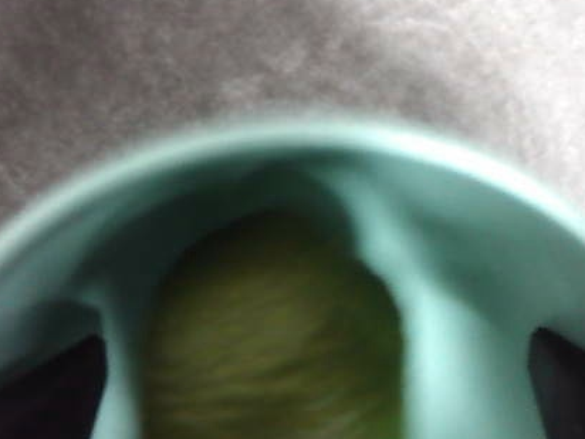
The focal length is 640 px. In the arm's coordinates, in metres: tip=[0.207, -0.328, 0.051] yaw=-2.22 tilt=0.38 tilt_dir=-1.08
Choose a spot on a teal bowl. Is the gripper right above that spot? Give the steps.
Teal bowl: at (484, 259)
Spot straight below the gripper: (325, 350)
Error right in the picture ≈ 0.034 m
Error up in the picture ≈ 0.016 m
Picture right, in the arm's axes = (cos(yaw), sin(yaw)) = (cos(-2.22), sin(-2.22)) = (-0.605, -0.797)
Picture up, in the arm's axes = (-sin(yaw), cos(yaw)) = (0.797, -0.605)
Move = error right × picture right + error up × picture up = 0.034 × (-0.605, -0.797) + 0.016 × (0.797, -0.605) = (-0.008, -0.037) m
Target = tip + move = (0.207, -0.328) + (-0.008, -0.037) = (0.199, -0.365) m
Distance to move = √((-0.008)² + (-0.037)²) = 0.038 m
Lined up (within 0.02 m)? 0.038 ≥ 0.02, so no
